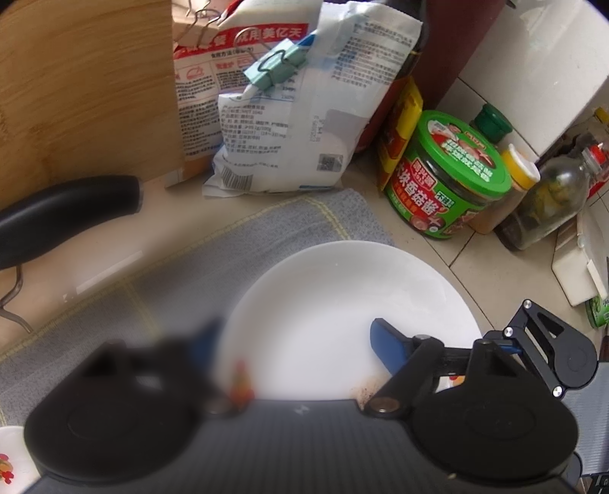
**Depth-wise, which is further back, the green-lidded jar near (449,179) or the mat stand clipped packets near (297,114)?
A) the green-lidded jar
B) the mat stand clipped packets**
A

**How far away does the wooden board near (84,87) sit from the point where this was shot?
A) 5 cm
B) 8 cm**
B

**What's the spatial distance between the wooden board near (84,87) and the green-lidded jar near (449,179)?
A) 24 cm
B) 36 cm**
A

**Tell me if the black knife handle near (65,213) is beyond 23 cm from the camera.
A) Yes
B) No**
B

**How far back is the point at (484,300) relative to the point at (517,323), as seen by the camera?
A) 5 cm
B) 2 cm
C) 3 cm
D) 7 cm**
D

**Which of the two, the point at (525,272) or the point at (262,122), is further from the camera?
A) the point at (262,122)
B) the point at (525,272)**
B

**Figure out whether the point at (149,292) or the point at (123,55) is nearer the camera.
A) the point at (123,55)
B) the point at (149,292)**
A

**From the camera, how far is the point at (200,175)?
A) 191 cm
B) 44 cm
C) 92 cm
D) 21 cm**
D

